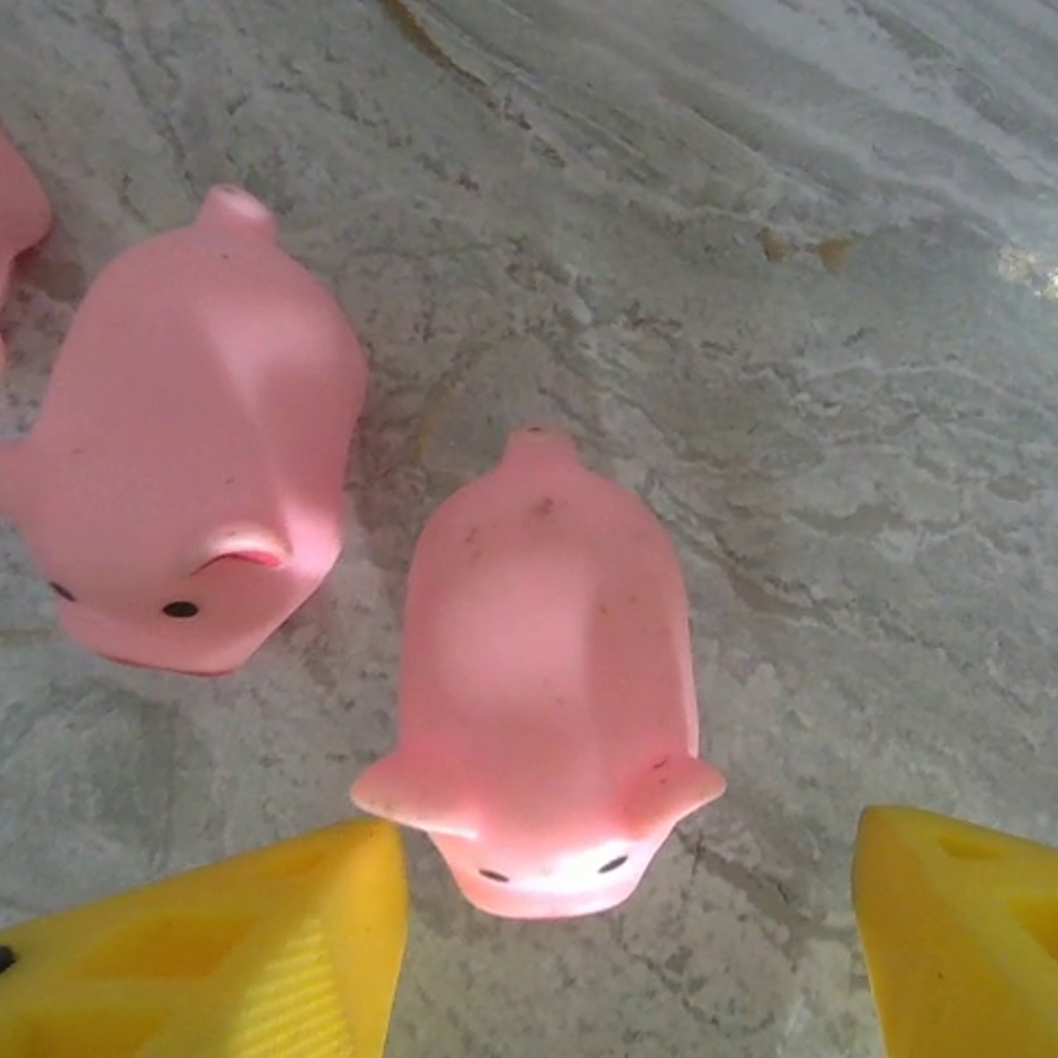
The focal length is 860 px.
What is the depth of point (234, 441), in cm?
8.2
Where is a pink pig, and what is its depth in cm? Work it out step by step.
Pixel: (543, 761)
Edges: (423, 830), (671, 546)
Apparent size = √((671 − 423)² + (830 − 546)²) = 377 px
Physical size ≈ 3.5 cm
Distance = focal length × physical size ÷ apparent size = 860 × 3.5 ÷ 377 = 8.0 cm
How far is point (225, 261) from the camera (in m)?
0.084
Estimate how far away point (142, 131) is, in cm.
11.1
